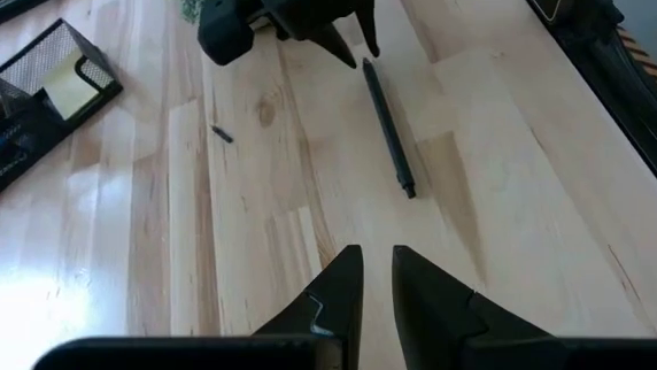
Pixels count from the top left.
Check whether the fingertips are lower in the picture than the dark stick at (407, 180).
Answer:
yes
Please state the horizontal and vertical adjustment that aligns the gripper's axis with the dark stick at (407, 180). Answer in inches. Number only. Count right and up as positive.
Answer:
[1.3, -1.0]
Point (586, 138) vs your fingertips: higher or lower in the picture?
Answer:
higher
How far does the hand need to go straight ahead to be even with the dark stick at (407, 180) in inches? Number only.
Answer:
6.6
